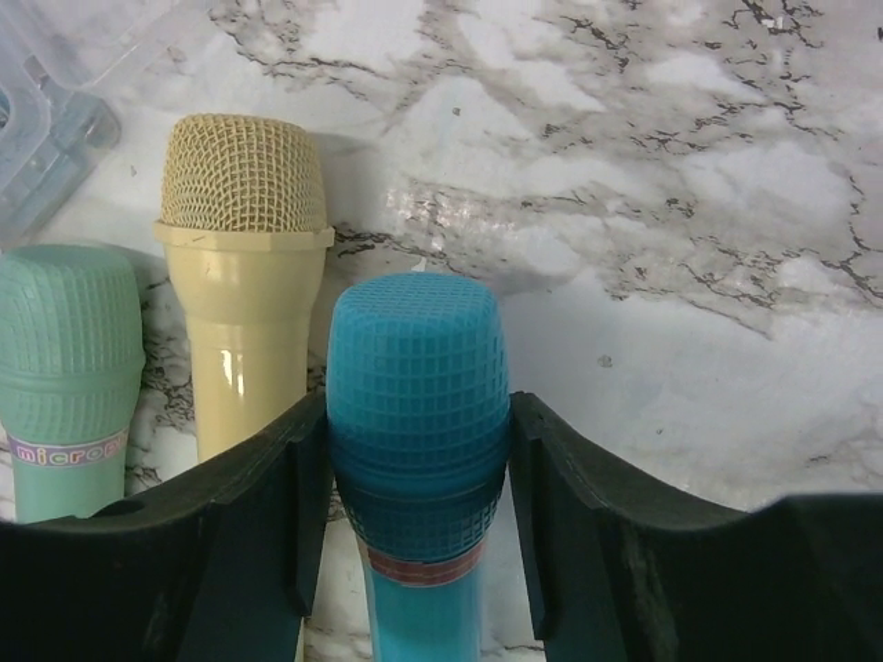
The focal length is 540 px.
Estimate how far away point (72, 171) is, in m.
0.192
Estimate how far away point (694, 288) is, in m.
0.158
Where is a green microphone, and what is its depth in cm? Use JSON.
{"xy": [72, 350], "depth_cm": 16.9}
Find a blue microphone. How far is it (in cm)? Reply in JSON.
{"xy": [418, 371], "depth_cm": 12.3}
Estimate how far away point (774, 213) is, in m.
0.150
